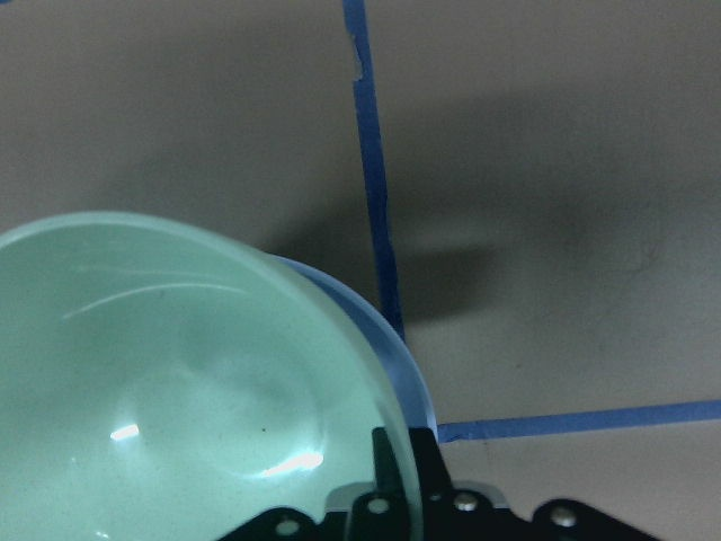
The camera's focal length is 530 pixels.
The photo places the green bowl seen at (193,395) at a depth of 19.2 cm.
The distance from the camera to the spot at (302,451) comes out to 19.0 cm.
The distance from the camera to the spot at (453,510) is 11.0 cm.
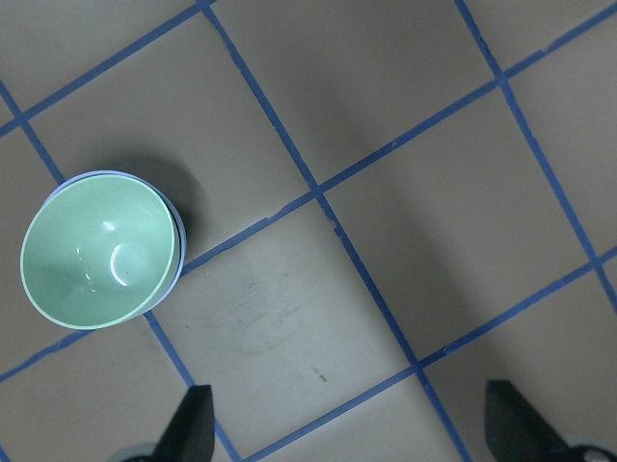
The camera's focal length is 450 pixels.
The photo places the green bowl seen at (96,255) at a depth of 47.4 cm.
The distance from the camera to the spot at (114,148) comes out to 49.3 cm.
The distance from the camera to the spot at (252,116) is 49.0 cm.
